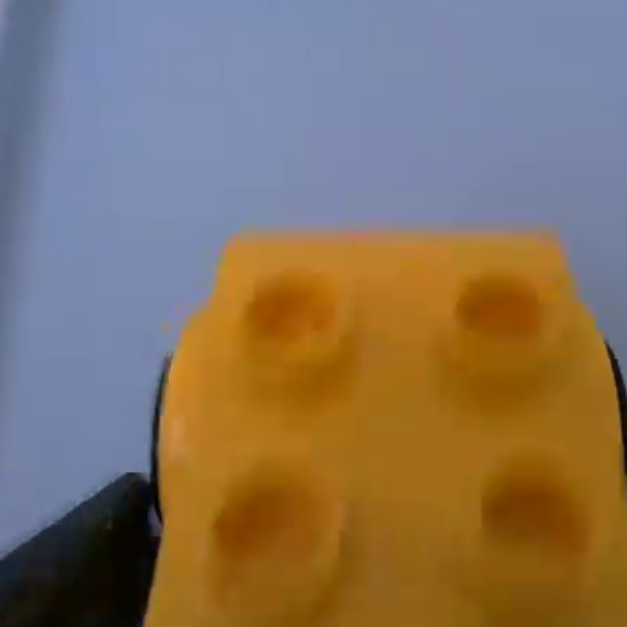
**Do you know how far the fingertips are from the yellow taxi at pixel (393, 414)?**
My estimate: 28 mm.

